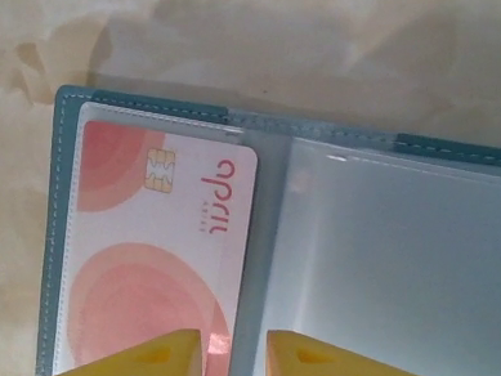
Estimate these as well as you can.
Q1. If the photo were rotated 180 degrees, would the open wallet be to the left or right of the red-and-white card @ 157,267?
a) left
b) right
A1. a

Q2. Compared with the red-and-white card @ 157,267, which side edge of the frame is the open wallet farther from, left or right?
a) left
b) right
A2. a

